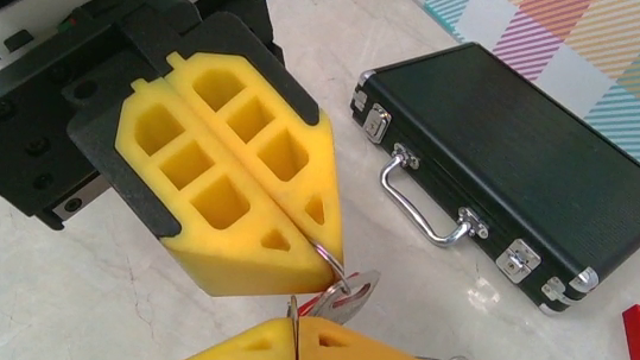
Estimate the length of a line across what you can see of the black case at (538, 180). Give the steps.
Actual size ≈ 28.9 cm
Endpoints: (417, 59), (621, 263)
Apparent size = sqrt((621 - 417)^2 + (263 - 59)^2) = 288 px
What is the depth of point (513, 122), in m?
0.494
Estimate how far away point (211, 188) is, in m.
0.107
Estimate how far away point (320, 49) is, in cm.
64.6
